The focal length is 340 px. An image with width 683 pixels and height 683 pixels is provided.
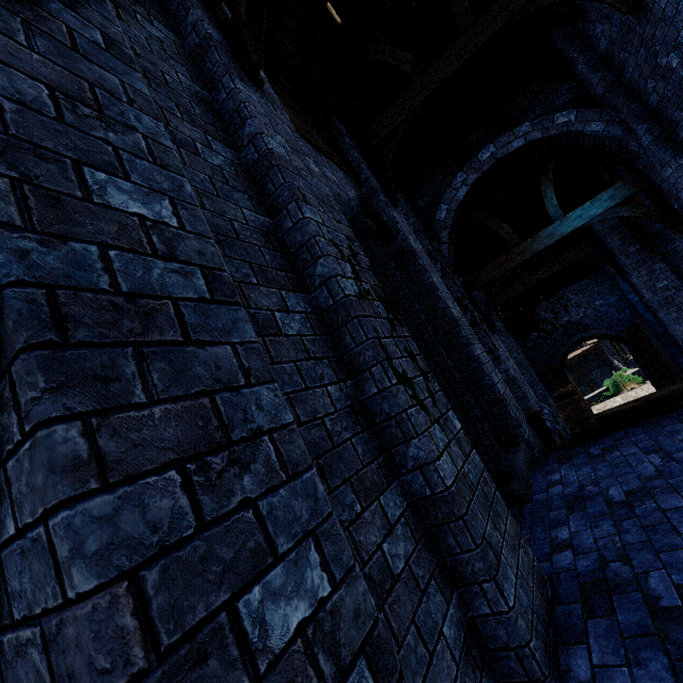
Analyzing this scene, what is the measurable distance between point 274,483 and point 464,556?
166 cm

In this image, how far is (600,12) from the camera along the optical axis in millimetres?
6309

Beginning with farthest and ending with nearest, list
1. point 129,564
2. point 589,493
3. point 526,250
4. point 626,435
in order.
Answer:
point 526,250 > point 626,435 > point 589,493 > point 129,564

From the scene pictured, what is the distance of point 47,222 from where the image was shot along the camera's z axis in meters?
1.00

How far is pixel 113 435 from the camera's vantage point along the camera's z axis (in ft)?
2.79

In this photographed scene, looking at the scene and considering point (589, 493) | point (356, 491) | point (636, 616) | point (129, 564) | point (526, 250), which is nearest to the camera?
point (129, 564)

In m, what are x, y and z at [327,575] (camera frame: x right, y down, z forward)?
(-0.05, 0.77, 1.13)

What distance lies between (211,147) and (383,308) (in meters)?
1.91

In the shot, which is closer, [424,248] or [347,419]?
[347,419]

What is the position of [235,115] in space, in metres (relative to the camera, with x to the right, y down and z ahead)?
(-0.95, -2.02, 3.06)

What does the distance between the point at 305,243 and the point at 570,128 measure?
8207 millimetres

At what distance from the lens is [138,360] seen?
3.29 ft

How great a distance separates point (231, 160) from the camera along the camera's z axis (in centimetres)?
286

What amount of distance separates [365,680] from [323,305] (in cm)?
207

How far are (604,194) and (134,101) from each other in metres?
9.81

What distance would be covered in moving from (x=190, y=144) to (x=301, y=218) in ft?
3.04

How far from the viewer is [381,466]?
7.39 feet

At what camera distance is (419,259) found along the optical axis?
6160 millimetres

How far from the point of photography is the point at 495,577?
2.09 m

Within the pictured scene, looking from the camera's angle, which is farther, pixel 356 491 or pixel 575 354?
pixel 575 354

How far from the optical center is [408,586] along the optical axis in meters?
1.86

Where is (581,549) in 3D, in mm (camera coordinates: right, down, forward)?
(2070, 1794, 2951)
